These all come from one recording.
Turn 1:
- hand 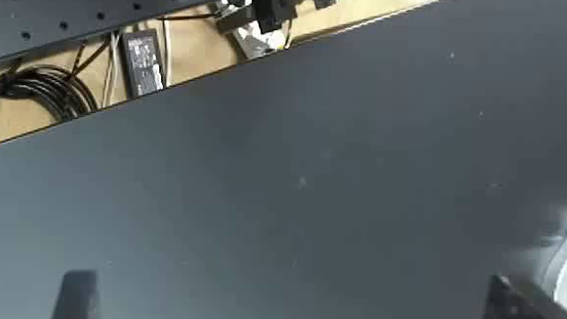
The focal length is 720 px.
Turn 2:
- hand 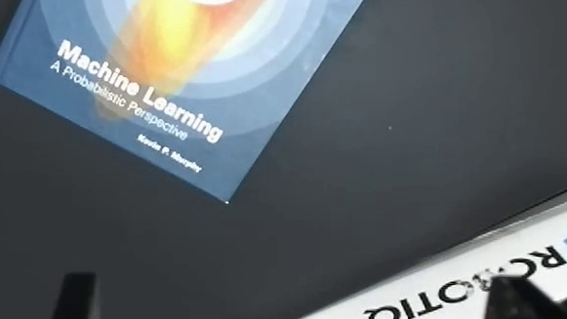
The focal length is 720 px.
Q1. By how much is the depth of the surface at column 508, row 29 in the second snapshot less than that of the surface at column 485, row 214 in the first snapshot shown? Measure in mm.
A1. 169 mm

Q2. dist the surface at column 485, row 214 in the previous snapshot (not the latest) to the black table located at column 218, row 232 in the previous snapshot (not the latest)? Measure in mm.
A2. about 286 mm

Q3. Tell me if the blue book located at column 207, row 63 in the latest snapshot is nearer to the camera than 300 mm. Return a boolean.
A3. false

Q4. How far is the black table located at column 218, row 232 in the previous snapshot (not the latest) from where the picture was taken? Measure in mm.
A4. about 644 mm

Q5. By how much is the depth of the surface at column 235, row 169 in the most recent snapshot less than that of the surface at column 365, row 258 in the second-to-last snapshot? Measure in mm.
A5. 151 mm

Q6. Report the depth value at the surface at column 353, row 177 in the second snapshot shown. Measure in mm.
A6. about 625 mm

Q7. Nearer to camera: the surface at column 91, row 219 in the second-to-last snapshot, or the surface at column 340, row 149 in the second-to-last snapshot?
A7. the surface at column 91, row 219 in the second-to-last snapshot

